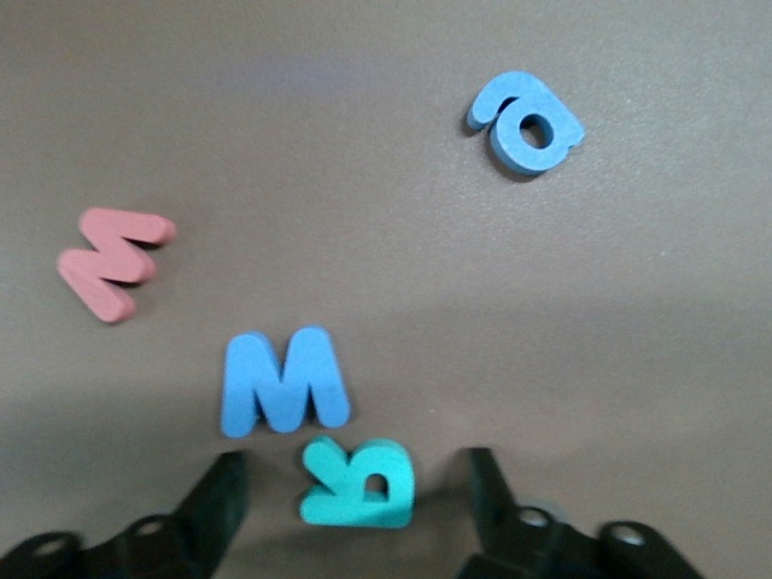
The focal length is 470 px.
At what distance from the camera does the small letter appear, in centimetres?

Estimated at 14.9 centimetres.

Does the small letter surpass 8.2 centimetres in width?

no

